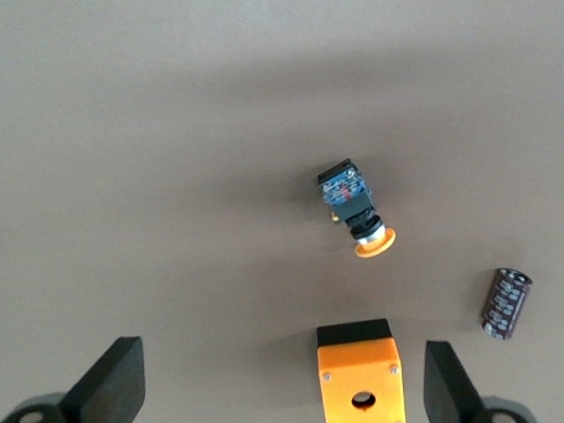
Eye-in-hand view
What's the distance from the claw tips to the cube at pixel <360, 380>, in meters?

~0.284 meters.

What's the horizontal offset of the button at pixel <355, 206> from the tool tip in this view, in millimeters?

42 millimeters to the right.

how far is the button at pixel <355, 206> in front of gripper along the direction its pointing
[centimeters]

~24.2 centimeters.

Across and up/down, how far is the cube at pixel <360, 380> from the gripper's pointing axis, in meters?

0.048 meters to the right / 0.146 meters down.

